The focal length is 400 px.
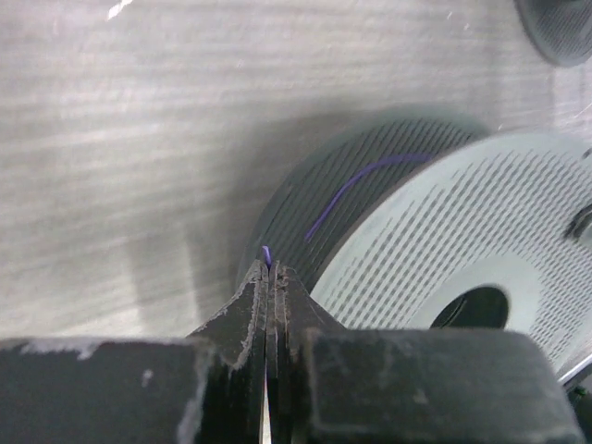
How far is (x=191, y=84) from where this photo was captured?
0.668 feet

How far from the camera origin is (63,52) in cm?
17.1

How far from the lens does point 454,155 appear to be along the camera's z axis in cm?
14.0

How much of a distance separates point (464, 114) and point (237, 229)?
0.21 meters

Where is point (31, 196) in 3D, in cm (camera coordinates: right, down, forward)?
(-11.5, -1.1, 16.9)

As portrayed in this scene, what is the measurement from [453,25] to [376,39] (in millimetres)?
83

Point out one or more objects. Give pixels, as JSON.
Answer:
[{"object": "strand", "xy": [344, 189]}]

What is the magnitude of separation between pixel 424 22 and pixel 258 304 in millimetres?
272

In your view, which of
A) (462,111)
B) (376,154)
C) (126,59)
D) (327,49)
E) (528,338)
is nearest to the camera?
(528,338)

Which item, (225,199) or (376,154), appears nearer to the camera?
(225,199)

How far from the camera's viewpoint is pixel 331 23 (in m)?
0.25

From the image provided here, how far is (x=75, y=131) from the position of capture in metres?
0.18

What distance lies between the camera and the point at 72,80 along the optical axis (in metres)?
0.17

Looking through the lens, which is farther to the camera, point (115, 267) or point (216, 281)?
point (216, 281)

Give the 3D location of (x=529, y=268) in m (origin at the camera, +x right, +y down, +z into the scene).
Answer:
(0.109, 0.022, 0.189)

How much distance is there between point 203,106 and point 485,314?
0.18 m

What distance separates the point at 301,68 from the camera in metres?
0.24

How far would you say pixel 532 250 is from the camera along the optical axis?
0.18 metres
